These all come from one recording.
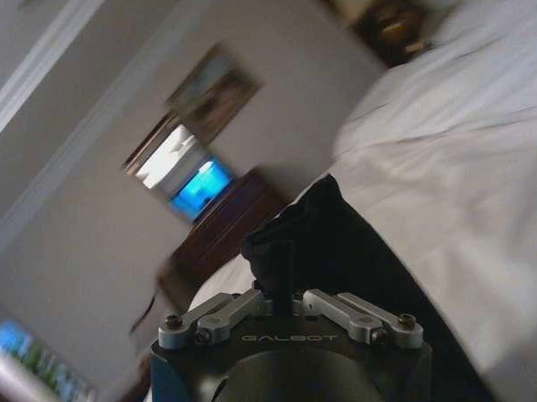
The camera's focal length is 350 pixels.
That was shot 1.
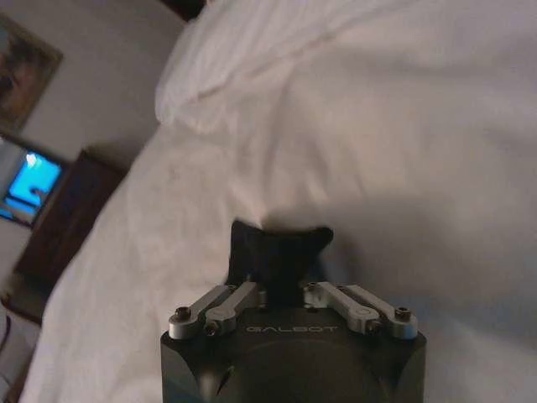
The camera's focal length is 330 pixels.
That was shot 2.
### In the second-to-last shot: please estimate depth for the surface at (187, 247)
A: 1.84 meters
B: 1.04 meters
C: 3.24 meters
C

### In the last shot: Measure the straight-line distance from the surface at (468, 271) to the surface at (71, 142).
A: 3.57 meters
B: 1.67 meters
A

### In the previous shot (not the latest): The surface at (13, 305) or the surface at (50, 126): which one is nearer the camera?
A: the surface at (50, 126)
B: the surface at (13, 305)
A

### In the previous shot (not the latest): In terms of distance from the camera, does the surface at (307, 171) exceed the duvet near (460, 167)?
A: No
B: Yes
B

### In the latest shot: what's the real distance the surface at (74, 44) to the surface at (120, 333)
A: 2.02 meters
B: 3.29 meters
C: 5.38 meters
B

